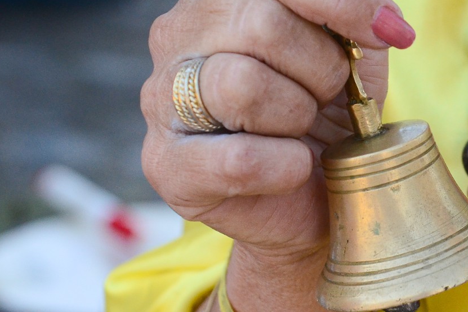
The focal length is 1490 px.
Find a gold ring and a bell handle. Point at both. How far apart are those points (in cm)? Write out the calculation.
Gold ring: pixel (192, 99), depth ≈ 42.8 cm
Bell handle: pixel (352, 50), depth ≈ 44.8 cm
Offset in the image plane ≈ 4.8 cm
Depth offset = 44.8 - 42.8 = 2.0 cm
Total distance = √(offset in the image plane² + depth offset²) = √(4.8² + 2.0²) = 5.2 cm
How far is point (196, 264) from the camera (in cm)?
58.6
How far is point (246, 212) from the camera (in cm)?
45.5
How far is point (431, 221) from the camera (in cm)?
45.3
